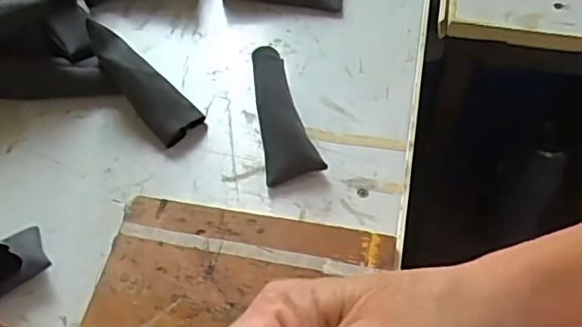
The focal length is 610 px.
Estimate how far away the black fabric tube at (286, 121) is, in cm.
43.8
